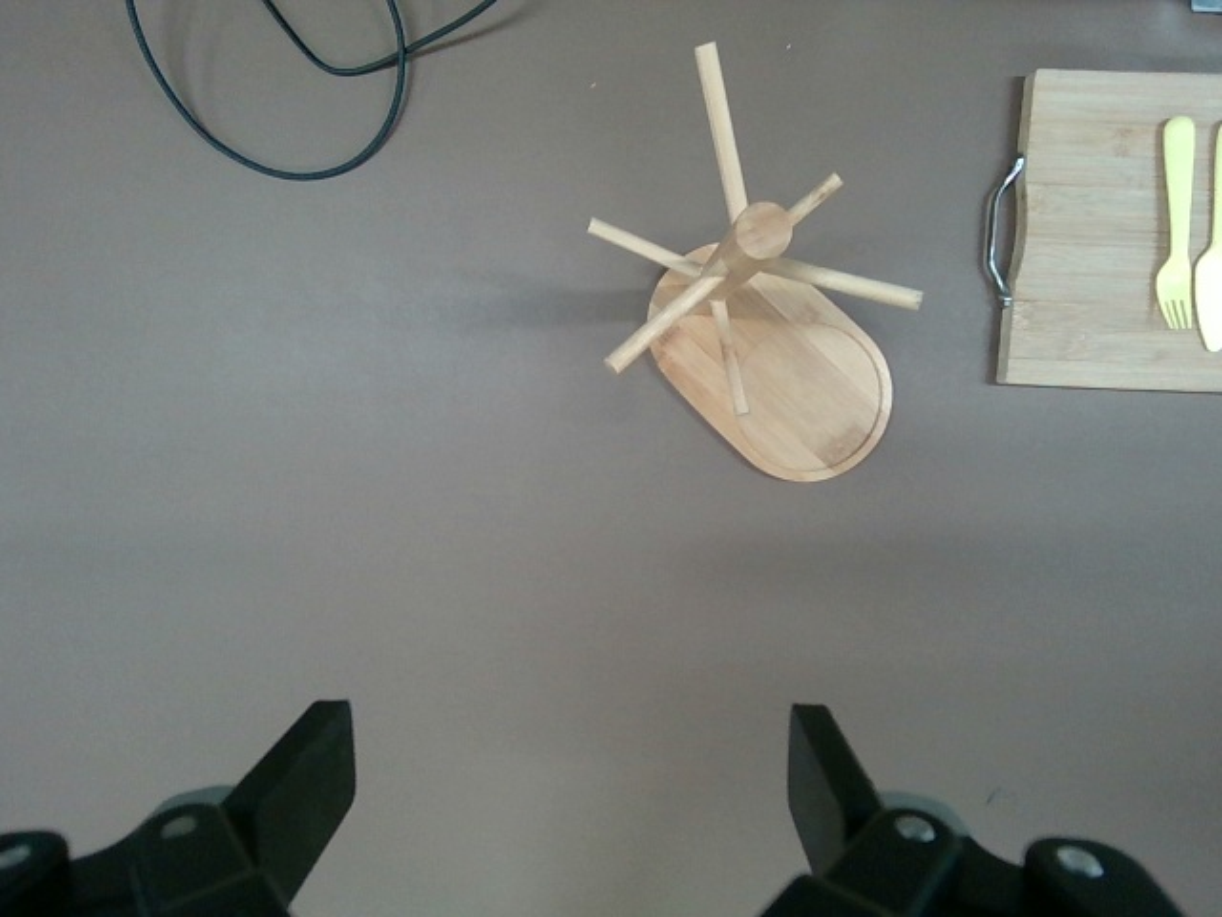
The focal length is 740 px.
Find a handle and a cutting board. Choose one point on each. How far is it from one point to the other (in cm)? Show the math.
Handle: pixel (1020, 163), depth ≈ 56.9 cm
Cutting board: pixel (1083, 325), depth ≈ 57.9 cm
Gap across the image ≈ 13.6 cm
Depth gap = 57.9 - 56.9 = 1.0 cm
Straight-line distance = √(gap across the image² + depth gap²) = √(13.6² + 1.0²) = 13.6 cm
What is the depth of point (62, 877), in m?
0.10
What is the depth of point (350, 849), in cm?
65.7
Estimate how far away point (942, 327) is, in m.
0.60
